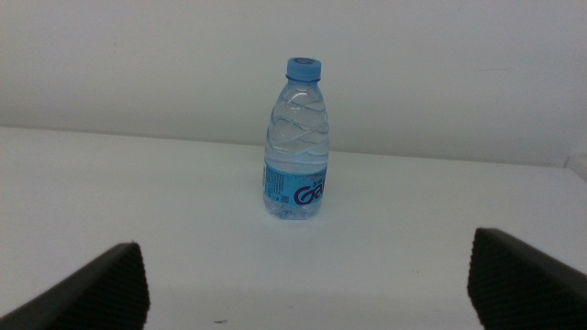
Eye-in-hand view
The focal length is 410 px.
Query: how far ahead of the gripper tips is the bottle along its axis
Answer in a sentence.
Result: The axial distance from the jaws to the bottle is 27.0cm.
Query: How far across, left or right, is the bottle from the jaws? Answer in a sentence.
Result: Lining my fingers up with the bottle takes a sideways move of 0.3cm to the left.
